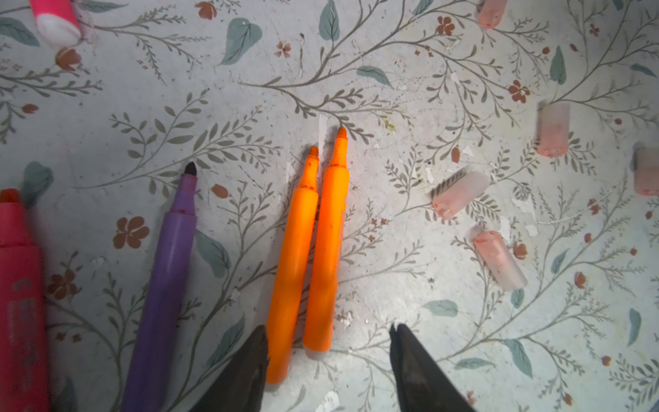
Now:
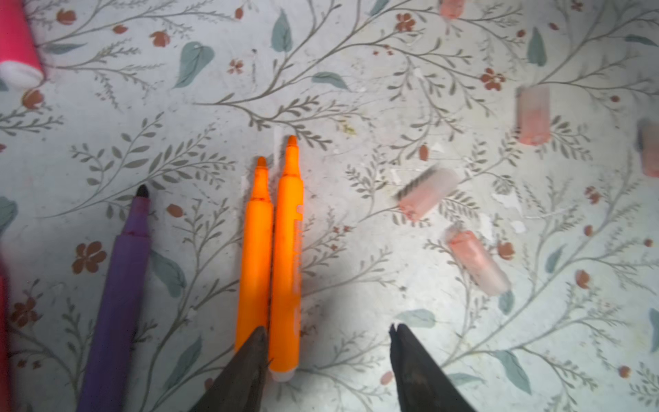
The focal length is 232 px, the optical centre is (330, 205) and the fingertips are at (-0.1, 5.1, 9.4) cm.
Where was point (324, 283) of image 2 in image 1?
[361, 271]
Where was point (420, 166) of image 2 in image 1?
[452, 167]
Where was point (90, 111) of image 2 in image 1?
[132, 78]
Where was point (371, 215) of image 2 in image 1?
[406, 210]
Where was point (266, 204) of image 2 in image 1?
[313, 192]
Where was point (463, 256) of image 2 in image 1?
[487, 254]
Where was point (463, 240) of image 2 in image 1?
[488, 239]
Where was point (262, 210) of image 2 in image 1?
[310, 198]
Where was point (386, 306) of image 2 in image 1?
[416, 295]
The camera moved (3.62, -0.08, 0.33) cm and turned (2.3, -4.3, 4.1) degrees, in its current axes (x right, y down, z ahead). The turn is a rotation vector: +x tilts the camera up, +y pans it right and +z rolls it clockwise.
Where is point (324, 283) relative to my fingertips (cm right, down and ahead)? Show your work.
Match in image 1: (361, 271)
Lens distortion: small
With the camera's turn undone = (361, 271) rotated by (-2.3, 4.3, -4.1) degrees = (385, 279)
Parallax in x = 385 - 324 = 61 px
Pixels from centre = 385 - 330 = 55 px
Depth = (focal length * move right - pixels from centre * move ahead) / parallax = (232 * 3.62 - 55 * 0.33) / 61 = (839.84 - 18.15) / 61 = 821.69 / 61 = 13.5 cm
Right of the camera: about -0.3 cm
Down from the camera: about 4.2 cm
Offset = (right, down, depth) - fingertips = (-0.3, 4.2, 13.5) - (-0.1, 5.1, 9.4) = (-0.2, -0.9, 4.1) cm
Would the fingertips close on that exact spot? no
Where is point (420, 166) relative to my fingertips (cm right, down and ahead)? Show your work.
Match in image 1: (452, 167)
Lens distortion: small
With the camera's turn undone = (452, 167) rotated by (-2.3, 4.3, -4.1) degrees = (471, 166)
Parallax in x = 471 - 420 = 51 px
Pixels from centre = 471 - 330 = 141 px
Depth = (focal length * move right - pixels from centre * move ahead) / parallax = (232 * 3.62 - 141 * 0.33) / 51 = (839.84 - 46.53) / 51 = 793.31 / 51 = 15.6 cm
Right of the camera = (x - centre x) * depth / focal length = (420 - 330) * 15.6 / 232 = 6.1 cm
Down from the camera = (y - centre y) * depth / focal length = (166 - 205) * 15.6 / 232 = -2.6 cm
Offset = (right, down, depth) - fingertips = (6.1, -2.6, 15.6) - (-0.1, 5.1, 9.4) = (6.2, -7.7, 6.2) cm
Would the fingertips close on that exact spot? no
